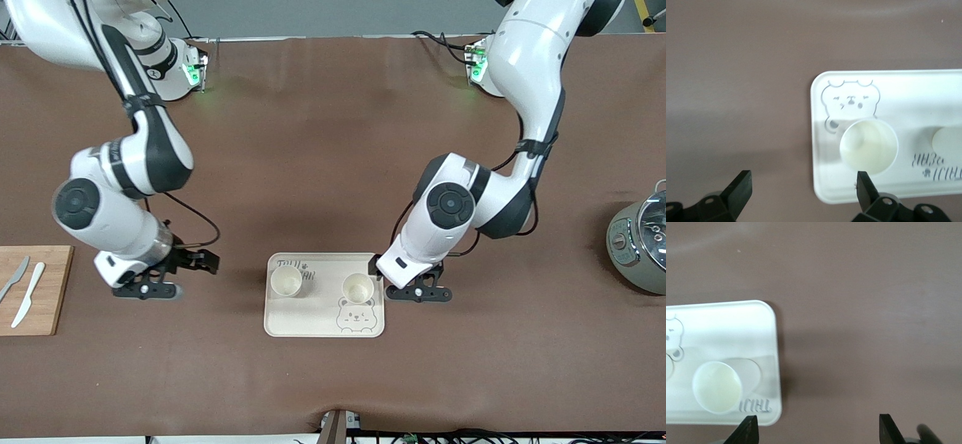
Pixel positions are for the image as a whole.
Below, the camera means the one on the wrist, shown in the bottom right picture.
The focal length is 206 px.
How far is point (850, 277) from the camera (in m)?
0.336
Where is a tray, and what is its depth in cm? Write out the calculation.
Location: (740, 320)
Opposite edges: (721, 302), (721, 424)
Apparent size = 424 - 302 = 122 px
Actual size ~ 22.5 cm
Depth = focal length * actual size / apparent size = 206 * 22.5 / 122 = 38.0 cm
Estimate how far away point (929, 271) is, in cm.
32.0
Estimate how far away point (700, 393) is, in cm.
29.5
